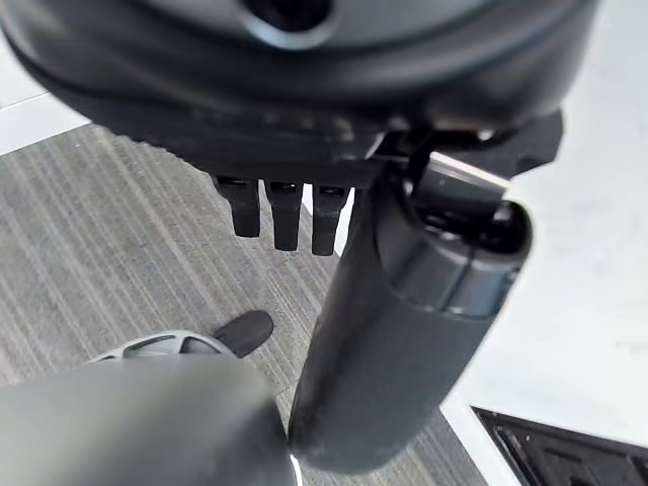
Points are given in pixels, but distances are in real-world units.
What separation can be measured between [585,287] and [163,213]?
65.1cm

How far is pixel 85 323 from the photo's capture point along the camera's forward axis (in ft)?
1.693

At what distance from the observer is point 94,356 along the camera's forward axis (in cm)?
51.0

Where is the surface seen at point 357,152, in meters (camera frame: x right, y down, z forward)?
(0.004, -0.020, 0.058)

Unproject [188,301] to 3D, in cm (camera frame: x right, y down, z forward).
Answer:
(-27.9, 8.5, 57.3)

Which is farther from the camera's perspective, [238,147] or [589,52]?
[589,52]

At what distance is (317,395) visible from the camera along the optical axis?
75mm

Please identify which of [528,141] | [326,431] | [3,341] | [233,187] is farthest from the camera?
[3,341]

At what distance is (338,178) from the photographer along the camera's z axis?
75 mm

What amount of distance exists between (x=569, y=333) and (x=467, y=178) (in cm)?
33.4

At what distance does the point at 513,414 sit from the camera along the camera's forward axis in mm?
475

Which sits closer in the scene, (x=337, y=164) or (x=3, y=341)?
(x=337, y=164)

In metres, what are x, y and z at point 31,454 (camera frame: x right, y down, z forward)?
(-0.070, 0.045, 0.068)

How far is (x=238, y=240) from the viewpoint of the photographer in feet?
2.028

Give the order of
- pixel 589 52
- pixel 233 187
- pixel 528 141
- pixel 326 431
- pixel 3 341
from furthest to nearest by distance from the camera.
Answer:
pixel 3 341 → pixel 589 52 → pixel 233 187 → pixel 326 431 → pixel 528 141

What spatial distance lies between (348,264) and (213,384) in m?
0.086

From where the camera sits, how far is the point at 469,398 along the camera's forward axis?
0.583 metres

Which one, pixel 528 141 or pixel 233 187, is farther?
pixel 233 187

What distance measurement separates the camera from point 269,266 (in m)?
0.619

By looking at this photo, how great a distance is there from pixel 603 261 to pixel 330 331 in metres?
0.261

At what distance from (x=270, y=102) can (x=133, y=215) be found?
2.140 feet

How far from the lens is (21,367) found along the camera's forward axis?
18.87 inches

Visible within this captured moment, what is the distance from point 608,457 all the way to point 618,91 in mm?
392
